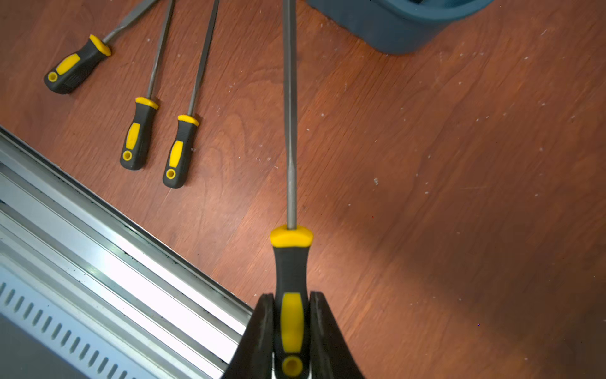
what is distance between the spot at pixel x=162, y=363 and the storage box at pixel x=393, y=29
Answer: 13.3in
what is distance between the spot at pixel x=465, y=149 and the spot at pixel x=102, y=123
Answer: 13.4in
what is distance between the spot at pixel x=378, y=66 and the spot at pixel x=469, y=96
Answer: 3.4in
what is distance between the spot at pixel x=448, y=327 and the spot at pixel x=363, y=274
Answer: 3.7in
Is the storage box at pixel x=393, y=29 or is the spot at pixel x=363, y=274 the farther one from the camera?
Answer: the spot at pixel x=363, y=274
